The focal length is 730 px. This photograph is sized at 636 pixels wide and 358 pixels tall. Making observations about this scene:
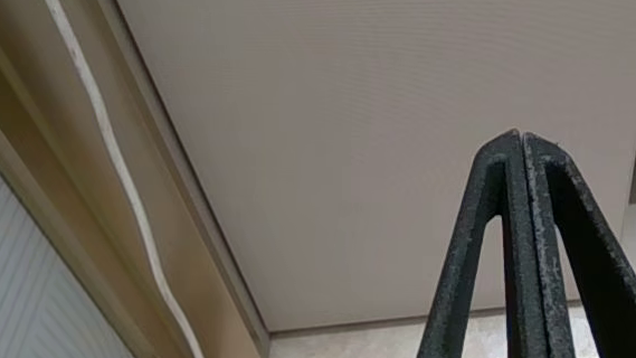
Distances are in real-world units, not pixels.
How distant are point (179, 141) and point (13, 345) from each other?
0.700 feet

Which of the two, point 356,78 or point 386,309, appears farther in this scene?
point 386,309

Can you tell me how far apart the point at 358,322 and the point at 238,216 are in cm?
23.5

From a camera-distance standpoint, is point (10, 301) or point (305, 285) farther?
point (305, 285)

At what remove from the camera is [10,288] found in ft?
1.90

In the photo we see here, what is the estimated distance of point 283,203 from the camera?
2.427 feet

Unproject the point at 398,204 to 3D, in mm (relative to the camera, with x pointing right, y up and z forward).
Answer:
(82, -25, 729)

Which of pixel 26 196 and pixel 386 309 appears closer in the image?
pixel 26 196

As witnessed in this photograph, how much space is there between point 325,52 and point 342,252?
267mm

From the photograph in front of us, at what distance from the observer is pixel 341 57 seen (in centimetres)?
60.1

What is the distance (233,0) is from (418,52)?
0.15 m

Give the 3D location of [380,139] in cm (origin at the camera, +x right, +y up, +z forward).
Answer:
(5.9, 3.6, 66.6)

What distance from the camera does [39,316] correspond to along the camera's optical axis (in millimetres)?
614

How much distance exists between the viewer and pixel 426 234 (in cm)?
76.2

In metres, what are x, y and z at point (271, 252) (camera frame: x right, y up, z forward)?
(-0.046, -0.078, 0.800)

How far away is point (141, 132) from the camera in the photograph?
62.5 cm

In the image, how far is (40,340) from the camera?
0.61 m

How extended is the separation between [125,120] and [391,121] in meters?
0.22

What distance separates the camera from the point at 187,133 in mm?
677

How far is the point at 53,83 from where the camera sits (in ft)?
1.87

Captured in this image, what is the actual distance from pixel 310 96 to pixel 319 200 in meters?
0.13
